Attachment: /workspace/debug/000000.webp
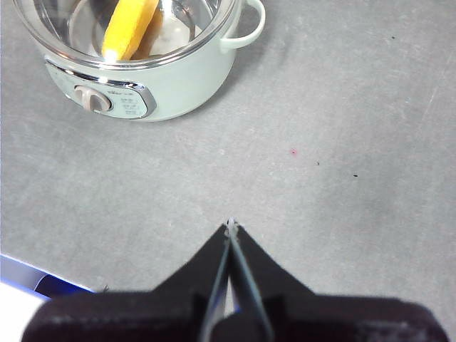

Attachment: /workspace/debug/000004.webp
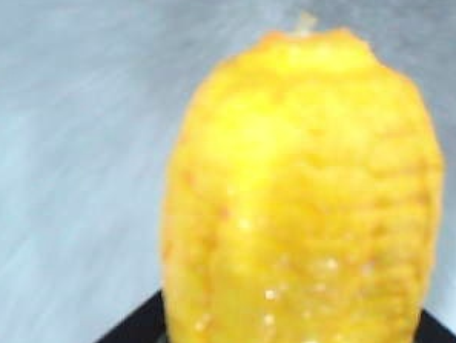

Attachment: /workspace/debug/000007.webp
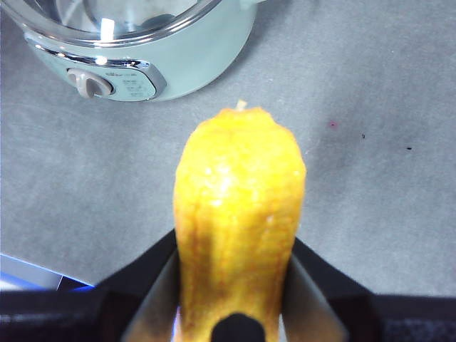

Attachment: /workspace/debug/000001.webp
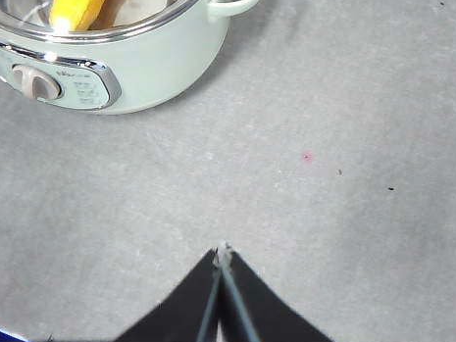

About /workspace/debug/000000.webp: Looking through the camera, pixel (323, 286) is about 39.8 centimeters away.
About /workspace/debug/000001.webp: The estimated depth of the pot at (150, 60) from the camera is 36.6 centimeters.
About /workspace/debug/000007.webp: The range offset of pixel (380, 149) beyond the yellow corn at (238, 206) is 28.8 centimeters.
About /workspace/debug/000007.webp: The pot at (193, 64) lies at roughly 30.6 centimeters from the camera.
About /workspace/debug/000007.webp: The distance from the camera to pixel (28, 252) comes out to 35.8 centimeters.
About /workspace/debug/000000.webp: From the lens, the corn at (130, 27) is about 36.7 centimeters away.
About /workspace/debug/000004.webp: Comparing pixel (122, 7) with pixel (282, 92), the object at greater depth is pixel (122, 7).
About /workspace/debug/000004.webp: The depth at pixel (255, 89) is 9.2 centimeters.
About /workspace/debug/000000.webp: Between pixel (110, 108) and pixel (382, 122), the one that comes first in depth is pixel (110, 108).
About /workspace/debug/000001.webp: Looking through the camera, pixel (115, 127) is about 45.1 centimeters away.
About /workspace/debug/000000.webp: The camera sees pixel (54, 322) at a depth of 5.2 centimeters.
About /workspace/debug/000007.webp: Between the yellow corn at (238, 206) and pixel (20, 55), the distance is 43.1 centimeters.
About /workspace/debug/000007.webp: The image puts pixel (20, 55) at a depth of 39.2 centimeters.
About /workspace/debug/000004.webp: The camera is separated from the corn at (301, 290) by 8.8 centimeters.
